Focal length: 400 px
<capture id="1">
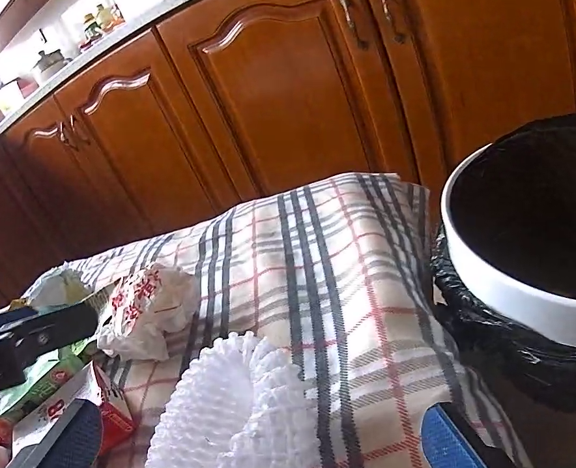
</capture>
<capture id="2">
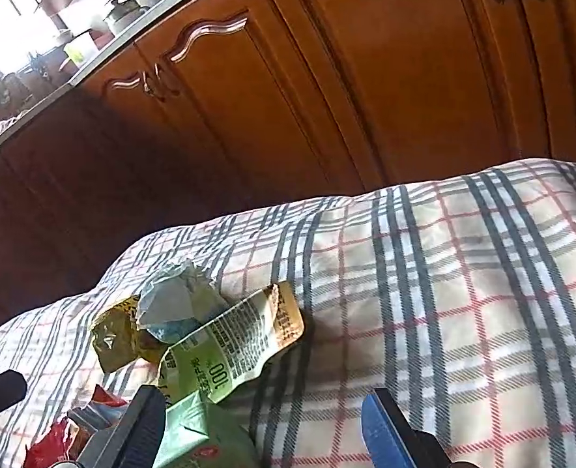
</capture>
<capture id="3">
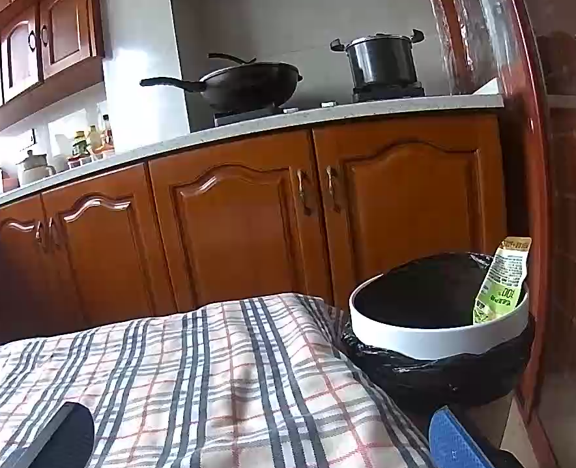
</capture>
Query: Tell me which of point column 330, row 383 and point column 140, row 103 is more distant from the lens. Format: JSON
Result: {"estimate": "point column 140, row 103"}
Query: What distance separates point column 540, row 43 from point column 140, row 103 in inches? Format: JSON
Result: {"estimate_in": 49.4}
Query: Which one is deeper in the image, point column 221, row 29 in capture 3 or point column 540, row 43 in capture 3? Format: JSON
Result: {"estimate": "point column 221, row 29 in capture 3"}
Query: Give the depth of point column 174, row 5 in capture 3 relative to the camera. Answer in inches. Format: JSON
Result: {"estimate_in": 49.7}
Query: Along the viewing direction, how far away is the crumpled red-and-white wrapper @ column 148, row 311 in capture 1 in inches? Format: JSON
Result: {"estimate_in": 9.4}
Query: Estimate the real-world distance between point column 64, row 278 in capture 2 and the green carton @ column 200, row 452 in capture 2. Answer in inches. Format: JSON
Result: {"estimate_in": 49.9}
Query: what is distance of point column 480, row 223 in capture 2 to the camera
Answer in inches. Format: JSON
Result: {"estimate_in": 9.5}
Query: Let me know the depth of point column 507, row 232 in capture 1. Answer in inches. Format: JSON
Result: {"estimate_in": 11.6}
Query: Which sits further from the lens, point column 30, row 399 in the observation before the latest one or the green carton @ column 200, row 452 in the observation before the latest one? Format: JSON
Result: {"estimate": "point column 30, row 399 in the observation before the latest one"}
